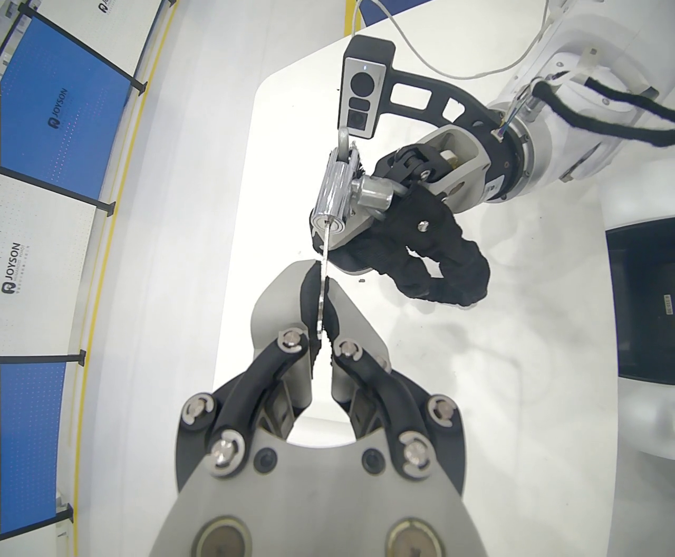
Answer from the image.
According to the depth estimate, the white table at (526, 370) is 28 cm from the camera.
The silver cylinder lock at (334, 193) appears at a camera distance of 13 cm.
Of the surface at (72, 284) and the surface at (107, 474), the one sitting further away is the surface at (72, 284).
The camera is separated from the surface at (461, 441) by 6 cm.
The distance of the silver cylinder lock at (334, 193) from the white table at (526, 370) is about 31 cm.
